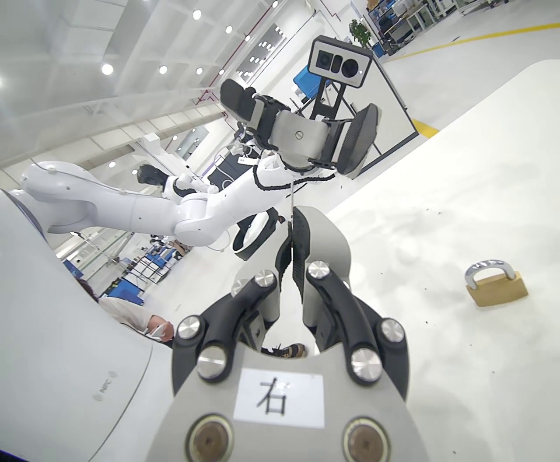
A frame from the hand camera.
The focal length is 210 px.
> Give me the range from the camera to the padlock @ (496, 286). Give it in centimetres.
Approximately 18 centimeters
> Give the depth of the point at (319, 197) relative to the camera. Give it in centimetres.
Approximately 265 centimeters
> Determine whether the point at (191, 129) is positioned at a distance of less than 1000 centimeters from the camera. Write 1 for yes and 0 for no.
1
> Estimate the distance between the camera and the point at (435, 273). Give it in centimetres.
Approximately 26 centimeters
> Is it the point at (100, 35) or the point at (337, 33) that's closer to the camera?
The point at (100, 35)
> What distance separates the point at (166, 278) from the camera (centimetres)?
Approximately 507 centimeters
> Estimate how far from the lens the point at (285, 16) is. Give it in centimetres.
Approximately 517 centimeters
